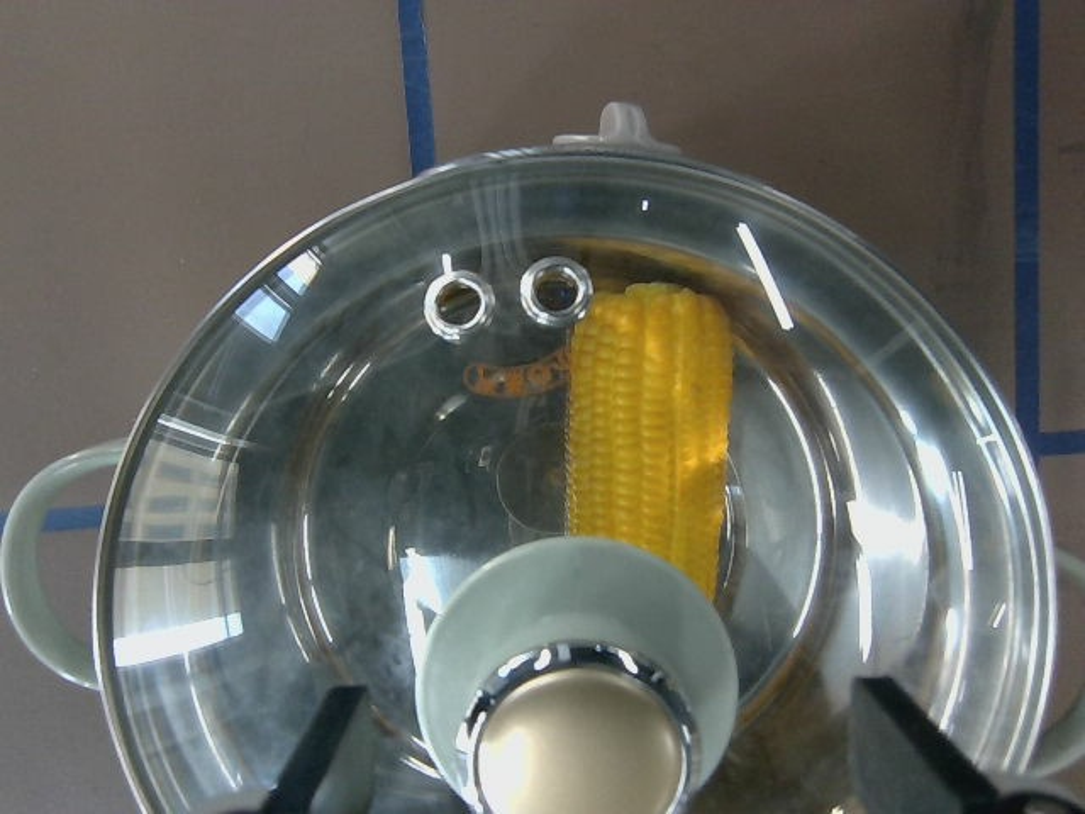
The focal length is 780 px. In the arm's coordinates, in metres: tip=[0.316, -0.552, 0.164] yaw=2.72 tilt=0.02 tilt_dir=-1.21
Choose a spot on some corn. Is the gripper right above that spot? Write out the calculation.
Corn: at (650, 363)
Where the gripper would land: (605, 696)
Error right in the picture ≈ 0.018 m
Error up in the picture ≈ 0.066 m
Picture right, in the arm's axes = (cos(yaw), sin(yaw)) = (cos(2.72), sin(2.72)) = (-0.912, 0.409)
Picture up, in the arm's axes = (-sin(yaw), cos(yaw)) = (-0.409, -0.912)
Move = error right · picture right + error up · picture up = 0.018 · (-0.912, 0.409) + 0.066 · (-0.409, -0.912) = (-0.043, -0.053) m
Goal = tip + move = (0.316, -0.552) + (-0.043, -0.053) = (0.273, -0.605) m
Length of the move = √((-0.043)² + (-0.053)²) = 0.068 m
Lined up (within 0.02 m)? 0.068 ≥ 0.02, so no
